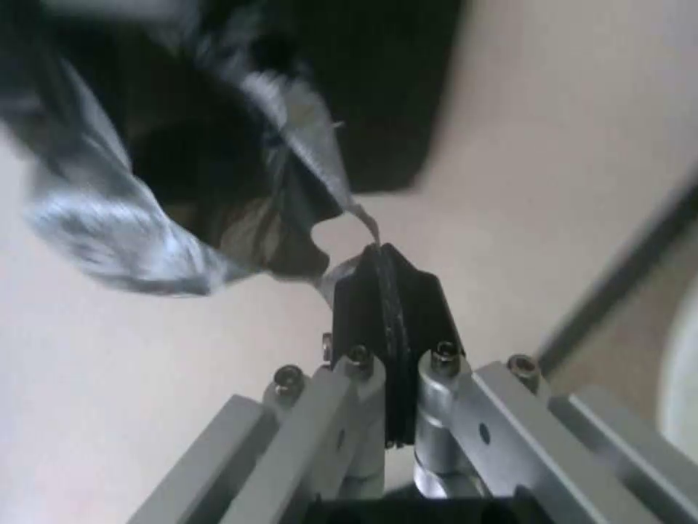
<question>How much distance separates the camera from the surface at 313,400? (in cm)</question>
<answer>around 7.9 cm</answer>
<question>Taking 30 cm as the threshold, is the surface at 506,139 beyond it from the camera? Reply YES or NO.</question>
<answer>YES</answer>
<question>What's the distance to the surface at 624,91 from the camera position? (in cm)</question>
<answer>around 37.4 cm</answer>
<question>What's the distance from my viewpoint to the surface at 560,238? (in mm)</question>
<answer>around 485 mm</answer>
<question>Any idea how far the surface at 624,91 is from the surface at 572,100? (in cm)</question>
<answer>around 5.6 cm</answer>
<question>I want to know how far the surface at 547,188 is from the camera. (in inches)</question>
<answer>around 17.1 in</answer>
